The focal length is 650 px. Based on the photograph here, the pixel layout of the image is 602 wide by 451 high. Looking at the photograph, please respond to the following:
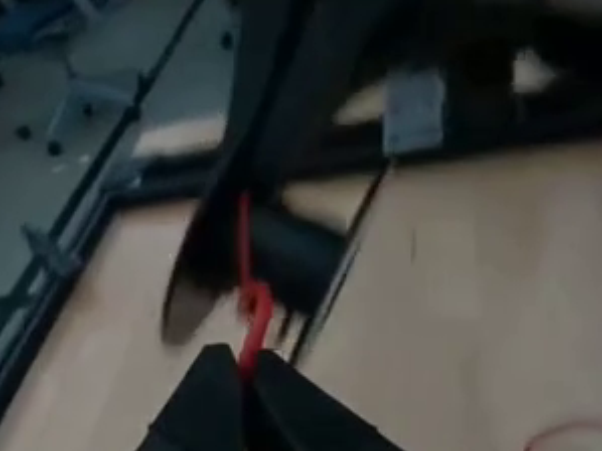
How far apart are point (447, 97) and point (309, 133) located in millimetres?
468

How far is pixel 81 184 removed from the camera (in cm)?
256.4

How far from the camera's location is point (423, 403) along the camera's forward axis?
1.317 feet

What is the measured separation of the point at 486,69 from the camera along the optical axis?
0.582 meters

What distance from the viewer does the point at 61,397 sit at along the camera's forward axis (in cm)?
47.0

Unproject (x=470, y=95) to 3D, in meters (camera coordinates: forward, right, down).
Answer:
(0.589, 0.139, -0.108)

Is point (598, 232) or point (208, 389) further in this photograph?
point (598, 232)

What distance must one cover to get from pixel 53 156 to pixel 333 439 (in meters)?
3.027

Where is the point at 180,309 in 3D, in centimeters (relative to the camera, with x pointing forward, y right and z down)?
(15.1, -2.9, 2.0)

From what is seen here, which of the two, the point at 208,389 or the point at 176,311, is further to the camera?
the point at 176,311

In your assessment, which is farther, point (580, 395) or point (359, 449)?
point (580, 395)

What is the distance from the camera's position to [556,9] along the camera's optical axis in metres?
0.190

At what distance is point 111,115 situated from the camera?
10.030ft

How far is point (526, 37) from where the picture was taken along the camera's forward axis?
0.204 metres

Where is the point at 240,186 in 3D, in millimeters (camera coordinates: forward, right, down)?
(158, -15, -9)

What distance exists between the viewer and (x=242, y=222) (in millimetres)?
158

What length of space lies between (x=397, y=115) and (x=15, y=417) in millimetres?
435

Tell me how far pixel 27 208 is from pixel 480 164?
90.25 inches

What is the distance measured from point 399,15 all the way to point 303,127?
0.037m

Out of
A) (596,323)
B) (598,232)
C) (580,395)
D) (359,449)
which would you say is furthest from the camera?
(598,232)

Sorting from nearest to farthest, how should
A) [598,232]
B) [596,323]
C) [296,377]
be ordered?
1. [296,377]
2. [596,323]
3. [598,232]

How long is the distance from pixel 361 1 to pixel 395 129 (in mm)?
472

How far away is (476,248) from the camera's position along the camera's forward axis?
508mm
